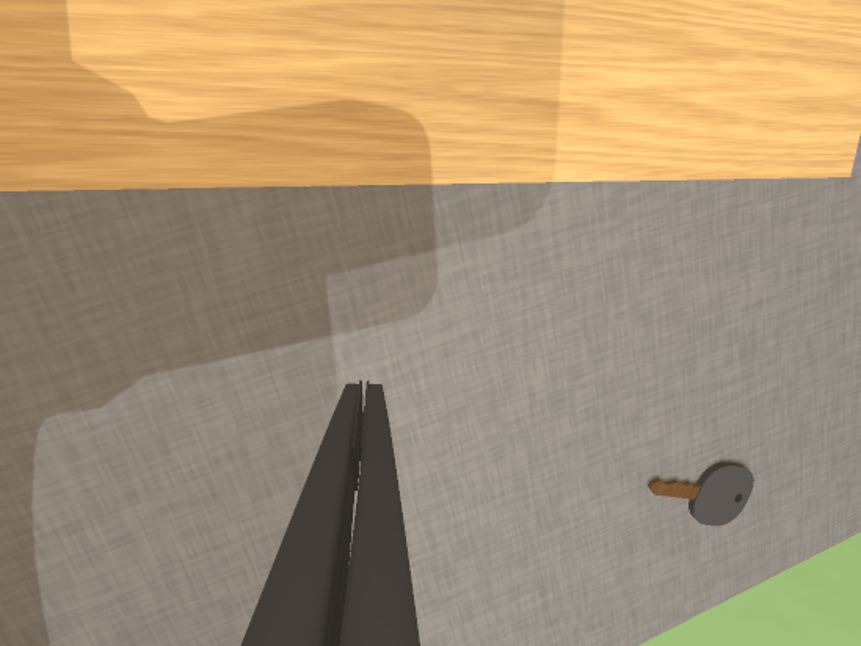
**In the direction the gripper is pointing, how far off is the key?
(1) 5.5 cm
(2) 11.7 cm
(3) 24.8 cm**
1

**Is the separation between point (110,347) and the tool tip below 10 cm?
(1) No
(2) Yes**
2

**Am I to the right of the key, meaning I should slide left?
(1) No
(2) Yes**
1

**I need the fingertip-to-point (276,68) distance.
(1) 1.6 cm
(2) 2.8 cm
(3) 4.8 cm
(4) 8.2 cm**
4

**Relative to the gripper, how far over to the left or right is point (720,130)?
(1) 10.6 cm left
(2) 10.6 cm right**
2

